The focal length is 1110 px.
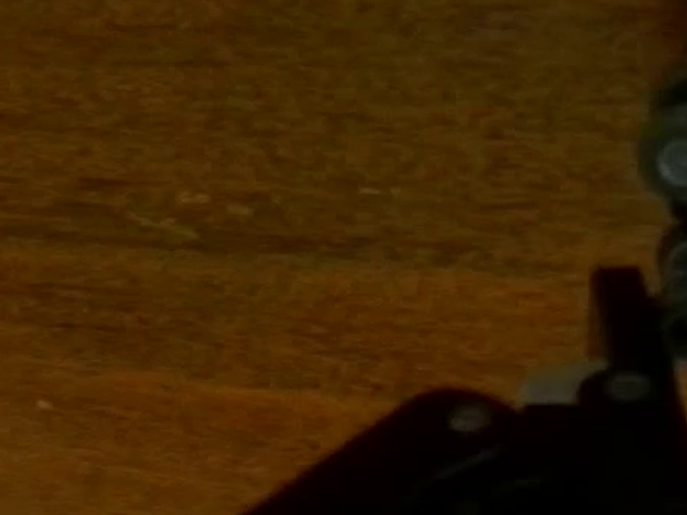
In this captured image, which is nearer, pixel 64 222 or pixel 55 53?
pixel 55 53

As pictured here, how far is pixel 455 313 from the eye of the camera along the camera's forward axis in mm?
246

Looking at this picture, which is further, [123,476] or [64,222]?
[123,476]

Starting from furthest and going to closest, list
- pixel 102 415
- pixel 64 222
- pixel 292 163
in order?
pixel 102 415 > pixel 64 222 > pixel 292 163

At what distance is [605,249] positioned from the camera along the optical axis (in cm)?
22.5

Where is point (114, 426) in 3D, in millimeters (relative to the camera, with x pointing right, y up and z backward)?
(-59, -44, -302)

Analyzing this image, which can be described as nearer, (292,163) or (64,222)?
(292,163)

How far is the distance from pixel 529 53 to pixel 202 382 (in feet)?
0.40

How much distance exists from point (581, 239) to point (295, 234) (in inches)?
2.55

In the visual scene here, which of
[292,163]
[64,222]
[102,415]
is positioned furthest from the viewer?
[102,415]

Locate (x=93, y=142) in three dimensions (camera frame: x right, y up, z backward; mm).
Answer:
(-56, 26, -262)

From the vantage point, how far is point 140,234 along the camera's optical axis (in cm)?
26.9

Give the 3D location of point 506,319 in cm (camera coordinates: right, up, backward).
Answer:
(3.6, -1.4, -24.2)

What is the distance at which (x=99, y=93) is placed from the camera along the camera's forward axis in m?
0.26

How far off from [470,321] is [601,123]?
56 millimetres

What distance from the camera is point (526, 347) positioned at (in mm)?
243

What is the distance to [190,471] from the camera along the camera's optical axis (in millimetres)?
299

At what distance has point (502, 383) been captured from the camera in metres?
0.25

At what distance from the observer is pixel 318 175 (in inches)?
9.55

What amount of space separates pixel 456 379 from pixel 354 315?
0.03 metres

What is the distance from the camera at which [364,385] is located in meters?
0.27

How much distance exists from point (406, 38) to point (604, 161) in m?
0.05

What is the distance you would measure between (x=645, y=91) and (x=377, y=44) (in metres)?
0.05
